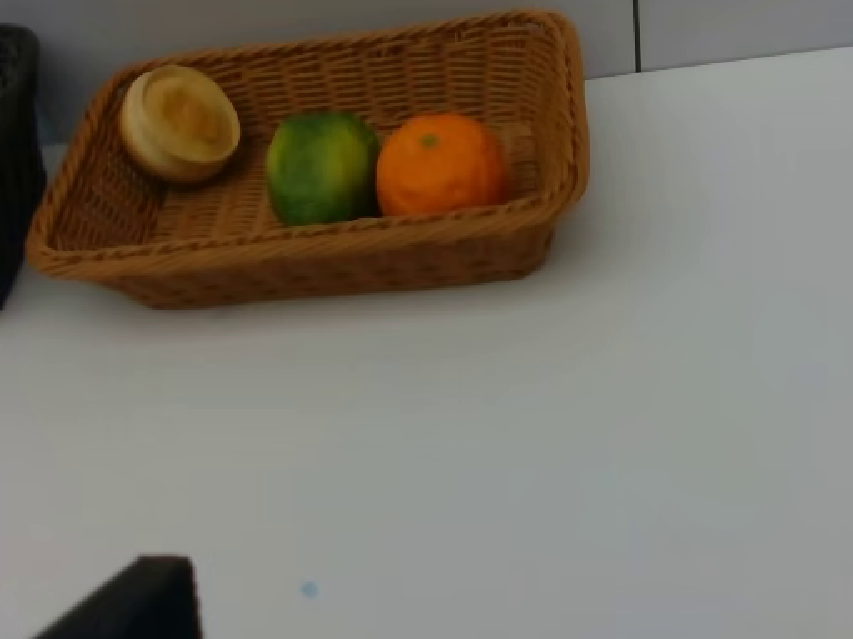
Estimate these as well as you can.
Q: distance left right from fingers to the orange? Spell it out.
A: Four centimetres left
Q: Can you tell me the distance from the gripper's fingers to the tan basket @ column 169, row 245? Spell it out.
A: Forty-four centimetres
Q: Ignoring left-right and up-down, how far ahead of the fingers along the gripper's pointing direction is the orange? Spell it out.
A: Forty-two centimetres
